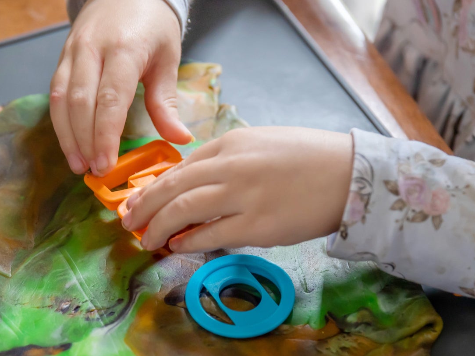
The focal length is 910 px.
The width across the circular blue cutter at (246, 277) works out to five centimetres.
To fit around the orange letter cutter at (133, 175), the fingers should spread four centimetres.
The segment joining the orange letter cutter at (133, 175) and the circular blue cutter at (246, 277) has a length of seven centimetres.
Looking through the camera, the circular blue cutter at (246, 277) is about forty centimetres away.
